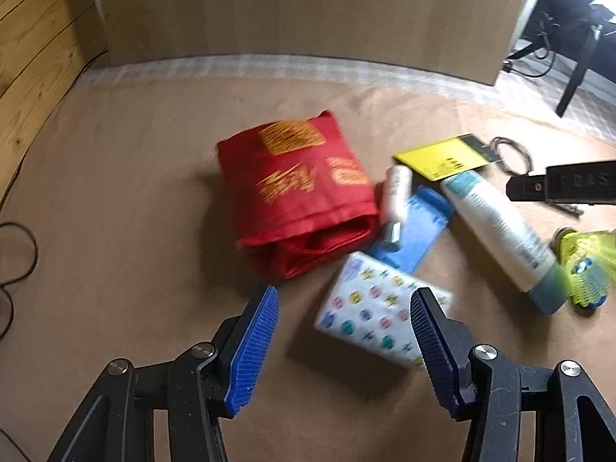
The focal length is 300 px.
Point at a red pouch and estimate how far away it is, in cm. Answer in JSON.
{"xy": [302, 194], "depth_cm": 19.6}
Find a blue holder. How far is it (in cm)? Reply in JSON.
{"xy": [429, 207], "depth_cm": 24.9}
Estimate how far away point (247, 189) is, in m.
0.197
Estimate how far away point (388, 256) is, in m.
0.217
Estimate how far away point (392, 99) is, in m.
0.303
